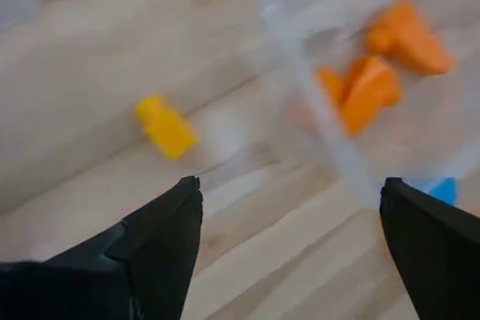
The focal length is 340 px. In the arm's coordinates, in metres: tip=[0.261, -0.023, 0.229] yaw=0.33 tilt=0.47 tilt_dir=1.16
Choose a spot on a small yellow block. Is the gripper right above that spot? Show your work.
Small yellow block: pixel (165, 127)
Spot straight below the gripper: (194, 150)
Error right in the image: about -0.028 m
Error up in the image: about 0.022 m
Image right, in the arm's axes = (cos(yaw), sin(yaw)) = (cos(0.33), sin(0.33)) = (0.946, 0.324)
Image up, in the arm's axes = (-sin(yaw), cos(yaw)) = (-0.324, 0.946)
Move = error right * image right + error up * image up = -0.028 * (0.946, 0.324) + 0.022 * (-0.324, 0.946) = (-0.034, 0.012) m
Goal = tip + move = (0.261, -0.023) + (-0.034, 0.012) = (0.227, -0.011) m
Distance to move = sqrt((-0.034)^2 + 0.012^2) = 0.036 m
Lined up (within 0.02 m)? 0.036 >= 0.02, so no
